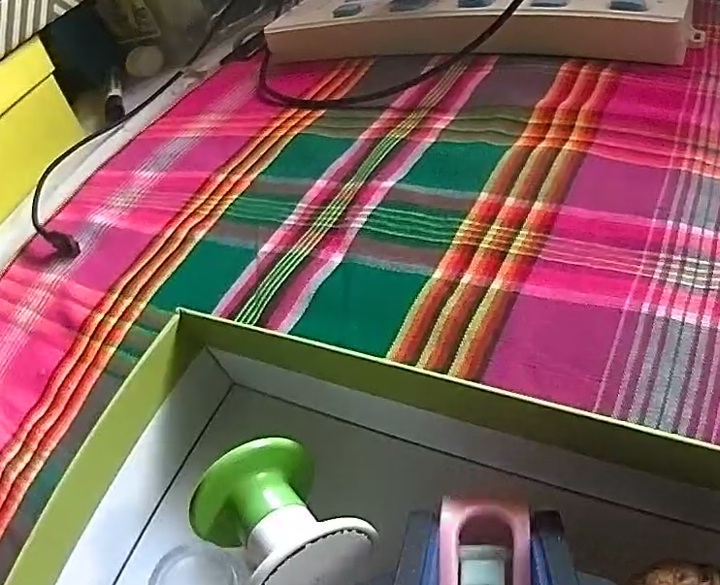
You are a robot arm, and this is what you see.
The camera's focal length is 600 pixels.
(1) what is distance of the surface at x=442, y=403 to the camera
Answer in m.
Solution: About 0.13 m.
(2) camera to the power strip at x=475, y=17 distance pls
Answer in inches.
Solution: Roughly 11 in.
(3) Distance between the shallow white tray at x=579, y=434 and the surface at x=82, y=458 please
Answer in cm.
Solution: Roughly 12 cm in a straight line.
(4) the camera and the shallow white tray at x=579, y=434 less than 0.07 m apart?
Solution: No.
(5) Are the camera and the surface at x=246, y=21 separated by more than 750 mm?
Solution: No.
